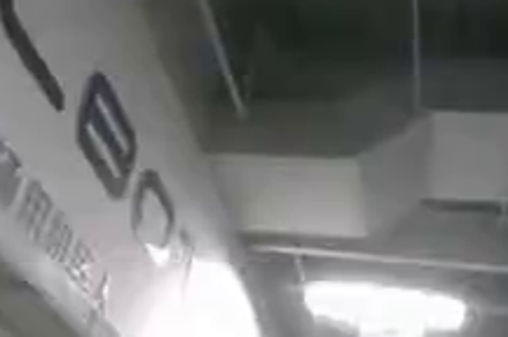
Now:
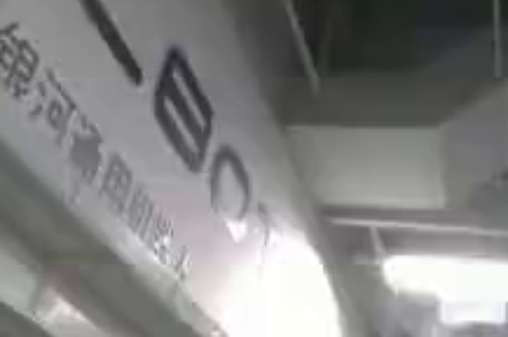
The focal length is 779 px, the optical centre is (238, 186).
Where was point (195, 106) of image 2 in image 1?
[118, 132]
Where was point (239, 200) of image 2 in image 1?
[162, 227]
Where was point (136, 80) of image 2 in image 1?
[58, 105]
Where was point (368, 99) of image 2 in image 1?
[291, 128]
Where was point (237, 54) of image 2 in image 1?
[161, 81]
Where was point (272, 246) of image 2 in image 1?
[195, 273]
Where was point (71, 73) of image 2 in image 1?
out of view
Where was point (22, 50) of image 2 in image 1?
out of view
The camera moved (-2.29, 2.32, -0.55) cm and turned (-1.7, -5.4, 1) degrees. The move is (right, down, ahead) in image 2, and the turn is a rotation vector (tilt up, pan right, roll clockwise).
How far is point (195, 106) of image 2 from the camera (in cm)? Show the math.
Match in image 1: (118, 132)
Lens distortion: small
With the camera's turn undone = (118, 132) rotated by (1.7, 5.4, -1) degrees = (191, 111)
Parallax in y = 111 - 106 = 5 px, too small to triangulate
Estimated depth ≈ 367.7 cm
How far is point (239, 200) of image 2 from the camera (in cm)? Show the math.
Match in image 1: (162, 227)
Lens distortion: small
With the camera's turn undone = (162, 227) rotated by (1.7, 5.4, -1) degrees = (236, 204)
Parallax in y = 204 - 200 = 4 px, too small to triangulate
Estimated depth ≈ 435.1 cm
